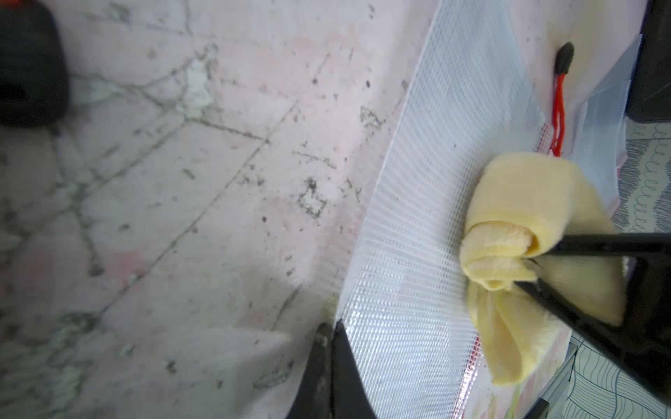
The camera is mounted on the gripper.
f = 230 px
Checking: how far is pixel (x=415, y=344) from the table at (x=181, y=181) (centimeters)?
Going straight from pixel (x=415, y=344) to the table at (x=181, y=181) covers 13.5 cm.

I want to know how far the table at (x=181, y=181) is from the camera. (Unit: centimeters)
Looking through the camera, the table at (x=181, y=181) is about 5.9 cm away.

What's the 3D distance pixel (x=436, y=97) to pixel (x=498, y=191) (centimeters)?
The real-world distance between pixel (x=436, y=97) and pixel (x=498, y=191) is approximately 5.5 cm.

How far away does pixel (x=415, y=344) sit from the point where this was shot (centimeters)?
In camera coordinates, pixel (x=415, y=344) has a depth of 12.9 cm.

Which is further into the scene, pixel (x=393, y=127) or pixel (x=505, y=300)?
Comparing pixel (x=393, y=127) with pixel (x=505, y=300), the object at greater depth is pixel (x=505, y=300).

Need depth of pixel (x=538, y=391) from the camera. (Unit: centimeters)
From the lens, pixel (x=538, y=391) is about 33.0 cm away.

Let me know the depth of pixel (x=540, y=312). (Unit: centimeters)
From the lens, pixel (x=540, y=312) is about 12.3 cm away.

